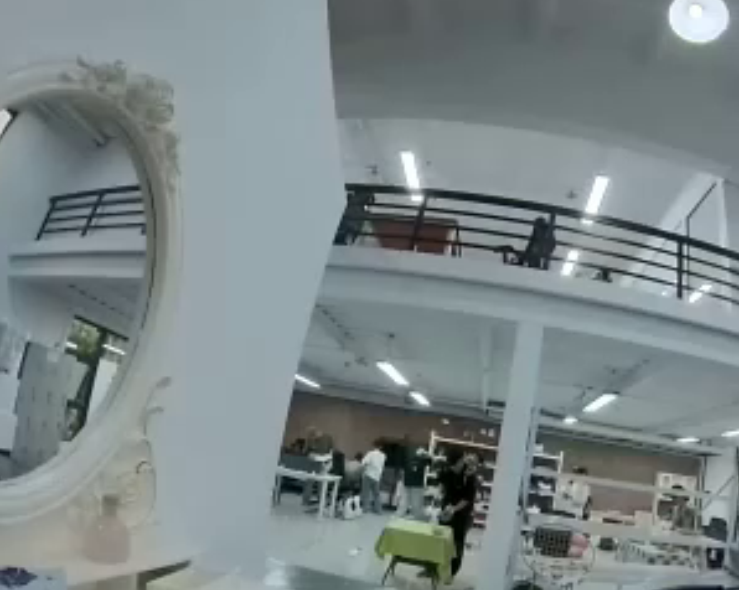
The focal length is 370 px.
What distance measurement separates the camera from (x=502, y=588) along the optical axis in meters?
2.059

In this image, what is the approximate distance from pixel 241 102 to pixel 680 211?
17.257ft

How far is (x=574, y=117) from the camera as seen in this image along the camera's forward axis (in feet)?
12.245

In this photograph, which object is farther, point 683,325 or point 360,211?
point 360,211

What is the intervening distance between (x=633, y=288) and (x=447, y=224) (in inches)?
73.27

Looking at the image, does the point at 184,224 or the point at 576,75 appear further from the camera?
the point at 576,75

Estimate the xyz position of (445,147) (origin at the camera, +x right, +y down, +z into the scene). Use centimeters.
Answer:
(92.0, -201.5, 513.1)

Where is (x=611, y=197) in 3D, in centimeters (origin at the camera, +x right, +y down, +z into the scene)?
(306.1, -150.9, 444.5)

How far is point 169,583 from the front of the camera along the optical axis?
0.537 meters

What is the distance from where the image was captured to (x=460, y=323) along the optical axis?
3432 mm

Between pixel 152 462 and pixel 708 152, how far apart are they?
200.42 inches

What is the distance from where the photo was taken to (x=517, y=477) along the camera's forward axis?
2.422 meters

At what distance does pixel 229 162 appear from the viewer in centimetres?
89.7

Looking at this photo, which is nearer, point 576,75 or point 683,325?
point 683,325

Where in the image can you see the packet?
[6,583]

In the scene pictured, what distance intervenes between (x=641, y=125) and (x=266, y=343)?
14.237 ft

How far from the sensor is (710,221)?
11.180 ft

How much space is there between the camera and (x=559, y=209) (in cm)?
347.8
